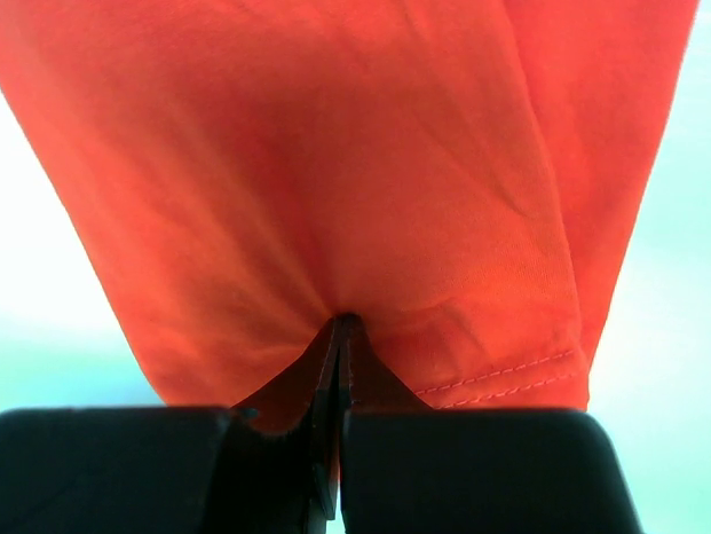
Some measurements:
<question>Determine the distance from the spot at pixel (688, 173) to the orange t-shirt seen at (336, 163).</question>
<answer>9.2 cm</answer>
<question>Determine the distance from the spot at pixel (690, 75) to the spot at pixel (41, 217).</question>
<answer>19.2 cm</answer>
<question>Determine the distance from the spot at pixel (595, 172) to the spot at pixel (545, 362).</question>
<answer>6.0 cm</answer>
<question>Determine the distance from the spot at pixel (165, 207) to the spot at pixel (609, 394).</question>
<answer>15.9 cm</answer>
<question>Work out how far the orange t-shirt seen at (336, 163) is from the camera's viewpoint.</question>
<answer>12.5 cm</answer>
